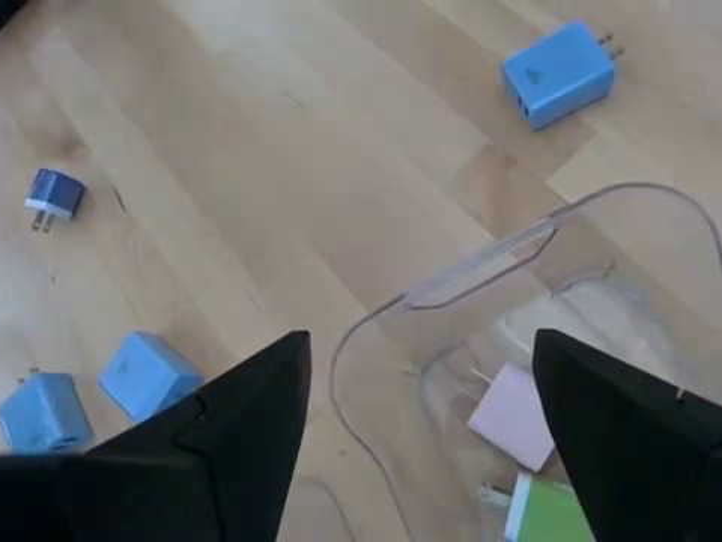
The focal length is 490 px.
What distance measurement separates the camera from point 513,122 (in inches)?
12.75

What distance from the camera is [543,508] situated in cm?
23.5

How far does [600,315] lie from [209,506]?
27.1 cm

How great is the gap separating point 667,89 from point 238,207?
12.04 inches

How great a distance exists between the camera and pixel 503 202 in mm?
314

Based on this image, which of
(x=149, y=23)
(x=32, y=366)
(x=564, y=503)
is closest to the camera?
(x=564, y=503)

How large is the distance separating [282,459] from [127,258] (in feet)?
1.207

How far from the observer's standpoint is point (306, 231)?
0.357m

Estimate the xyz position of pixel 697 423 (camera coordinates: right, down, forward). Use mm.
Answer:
(45, 20, 62)

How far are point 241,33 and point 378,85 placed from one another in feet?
0.472

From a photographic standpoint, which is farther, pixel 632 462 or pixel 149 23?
pixel 149 23

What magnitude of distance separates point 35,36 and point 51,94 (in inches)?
3.29

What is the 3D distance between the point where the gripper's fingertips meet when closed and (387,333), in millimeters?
212

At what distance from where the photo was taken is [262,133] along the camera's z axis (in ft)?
1.280

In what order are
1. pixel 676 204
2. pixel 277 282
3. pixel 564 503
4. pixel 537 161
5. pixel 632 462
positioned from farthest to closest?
pixel 277 282 > pixel 537 161 > pixel 676 204 > pixel 564 503 > pixel 632 462

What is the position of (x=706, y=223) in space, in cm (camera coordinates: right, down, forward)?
(20.0, -2.7, 27.2)

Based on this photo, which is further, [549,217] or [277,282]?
[277,282]

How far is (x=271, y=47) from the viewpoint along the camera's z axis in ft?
1.338

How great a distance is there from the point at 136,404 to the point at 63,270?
16.1 cm

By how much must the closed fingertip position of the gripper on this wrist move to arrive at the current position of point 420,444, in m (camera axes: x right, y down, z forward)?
(0.021, 0.088, 0.188)

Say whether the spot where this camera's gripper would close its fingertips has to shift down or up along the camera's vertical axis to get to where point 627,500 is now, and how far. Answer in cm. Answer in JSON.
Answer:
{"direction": "down", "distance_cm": 1.7}

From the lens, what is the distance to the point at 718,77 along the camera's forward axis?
287mm

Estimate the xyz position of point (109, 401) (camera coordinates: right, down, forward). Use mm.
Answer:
(-192, 99, 380)

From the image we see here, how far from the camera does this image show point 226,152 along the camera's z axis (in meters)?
0.397

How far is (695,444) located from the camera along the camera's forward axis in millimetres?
58

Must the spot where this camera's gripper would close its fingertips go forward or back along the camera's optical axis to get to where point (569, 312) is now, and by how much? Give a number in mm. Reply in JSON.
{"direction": "forward", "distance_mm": 177}

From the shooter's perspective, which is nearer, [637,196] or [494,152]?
[637,196]
